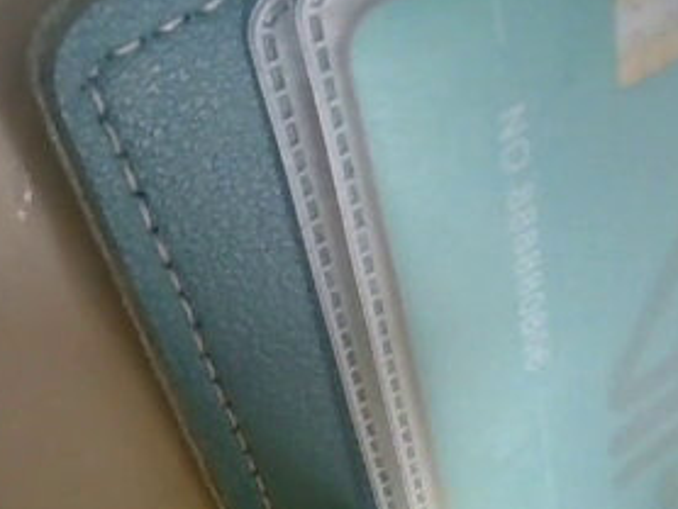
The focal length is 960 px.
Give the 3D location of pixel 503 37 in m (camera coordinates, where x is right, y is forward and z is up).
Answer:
(0.012, 0.070, 0.016)

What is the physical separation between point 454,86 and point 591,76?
0.014 m

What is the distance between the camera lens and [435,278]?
76mm

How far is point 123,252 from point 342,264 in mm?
16

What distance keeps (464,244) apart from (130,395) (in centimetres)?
2.8

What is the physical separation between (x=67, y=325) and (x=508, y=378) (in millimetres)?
39

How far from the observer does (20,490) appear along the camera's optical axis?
0.069 metres

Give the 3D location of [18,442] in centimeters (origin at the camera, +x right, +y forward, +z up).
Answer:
(-2.3, 6.8, -1.3)

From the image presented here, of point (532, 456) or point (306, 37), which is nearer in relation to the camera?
point (306, 37)

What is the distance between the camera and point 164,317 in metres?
0.067

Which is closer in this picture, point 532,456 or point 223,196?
point 223,196

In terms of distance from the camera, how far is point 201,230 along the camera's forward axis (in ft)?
0.212

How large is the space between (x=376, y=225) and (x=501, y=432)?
2.8cm

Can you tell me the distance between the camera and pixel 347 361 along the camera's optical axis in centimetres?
7.5

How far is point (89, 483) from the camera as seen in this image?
0.073 m

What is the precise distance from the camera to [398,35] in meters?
0.065

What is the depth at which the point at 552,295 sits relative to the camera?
0.084m

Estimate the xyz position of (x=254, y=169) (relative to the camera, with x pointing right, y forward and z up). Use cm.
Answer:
(-0.6, 6.4, 0.6)

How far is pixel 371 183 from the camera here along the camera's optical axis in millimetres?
69
